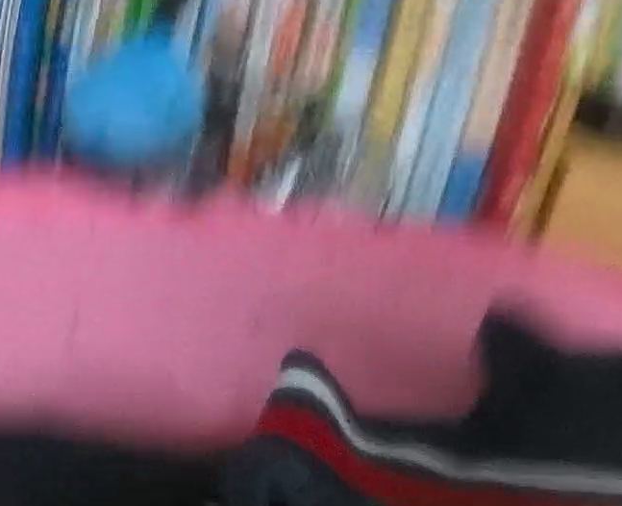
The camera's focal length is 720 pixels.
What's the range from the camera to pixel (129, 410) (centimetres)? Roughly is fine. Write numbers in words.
Twenty-five centimetres.

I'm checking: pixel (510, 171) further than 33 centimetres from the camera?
Yes.

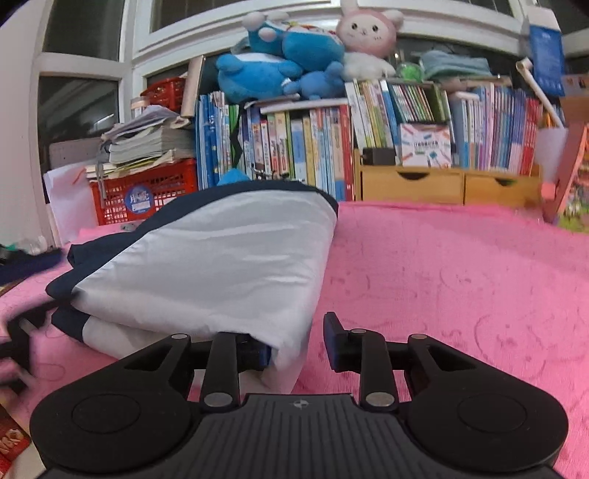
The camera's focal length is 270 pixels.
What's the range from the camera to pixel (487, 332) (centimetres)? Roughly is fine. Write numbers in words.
Seventeen centimetres.

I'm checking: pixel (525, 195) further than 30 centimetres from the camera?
Yes.

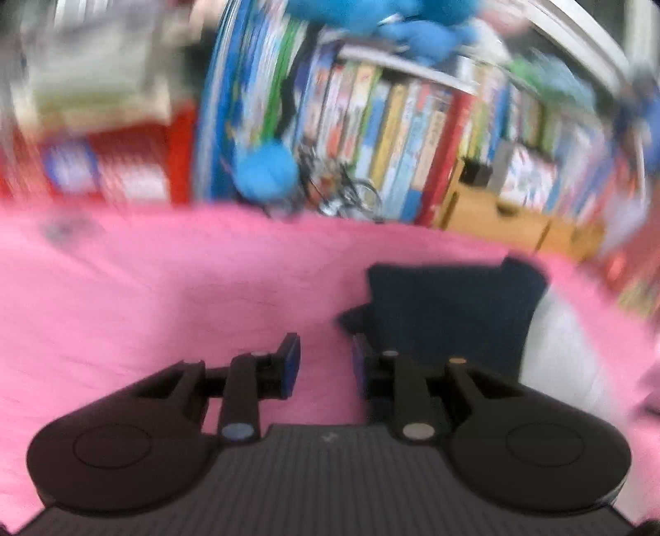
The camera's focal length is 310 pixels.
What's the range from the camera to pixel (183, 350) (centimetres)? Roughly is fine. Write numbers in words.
Twenty centimetres.

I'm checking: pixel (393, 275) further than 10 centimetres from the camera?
Yes.

